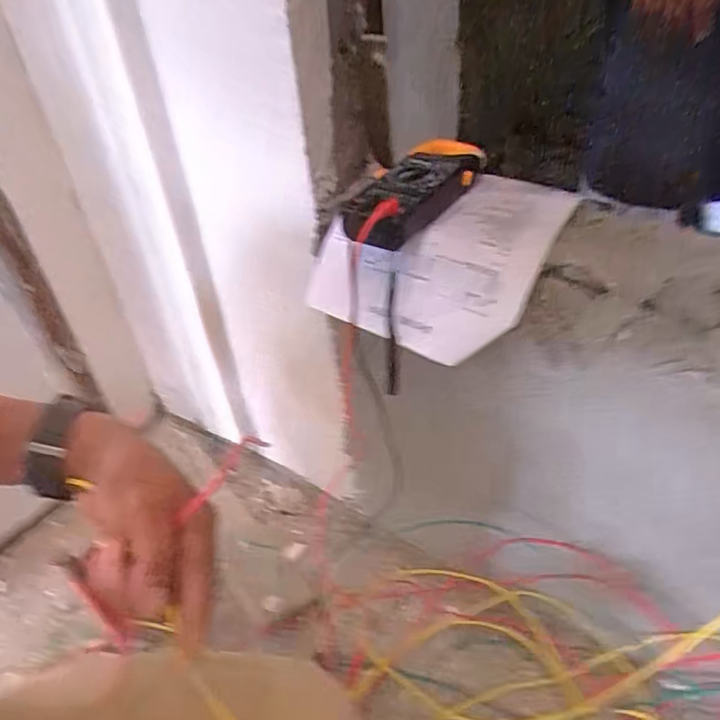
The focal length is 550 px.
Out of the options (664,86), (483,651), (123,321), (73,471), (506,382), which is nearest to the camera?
(73,471)

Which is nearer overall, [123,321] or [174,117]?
[174,117]

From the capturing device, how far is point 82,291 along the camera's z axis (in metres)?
0.924

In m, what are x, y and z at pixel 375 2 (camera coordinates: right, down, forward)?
(0.014, -0.323, 0.501)

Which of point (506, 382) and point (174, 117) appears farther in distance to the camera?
point (174, 117)

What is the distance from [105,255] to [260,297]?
316 millimetres

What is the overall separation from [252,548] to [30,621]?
336mm

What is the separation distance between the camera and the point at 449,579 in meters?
0.754

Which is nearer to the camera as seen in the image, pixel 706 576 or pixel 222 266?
pixel 706 576

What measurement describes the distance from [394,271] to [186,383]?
57.7cm

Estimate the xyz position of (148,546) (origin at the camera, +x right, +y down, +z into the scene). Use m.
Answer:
(-0.131, 0.116, 0.345)

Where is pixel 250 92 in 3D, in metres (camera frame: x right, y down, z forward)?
(-0.098, -0.239, 0.496)

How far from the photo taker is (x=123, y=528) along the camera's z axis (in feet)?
1.143

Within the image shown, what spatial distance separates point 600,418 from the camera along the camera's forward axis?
505 millimetres

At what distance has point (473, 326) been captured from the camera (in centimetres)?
48.6

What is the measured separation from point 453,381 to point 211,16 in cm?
39.8

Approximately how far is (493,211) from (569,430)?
0.220 meters

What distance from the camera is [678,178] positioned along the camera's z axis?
0.773 metres

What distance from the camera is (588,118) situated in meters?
0.659

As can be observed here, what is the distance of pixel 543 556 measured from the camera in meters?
0.671

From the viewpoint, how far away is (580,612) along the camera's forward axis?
2.234 feet

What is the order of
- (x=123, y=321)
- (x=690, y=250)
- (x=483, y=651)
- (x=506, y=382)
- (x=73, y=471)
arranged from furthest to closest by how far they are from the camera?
1. (x=123, y=321)
2. (x=483, y=651)
3. (x=506, y=382)
4. (x=690, y=250)
5. (x=73, y=471)

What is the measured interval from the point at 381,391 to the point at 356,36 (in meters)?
0.371
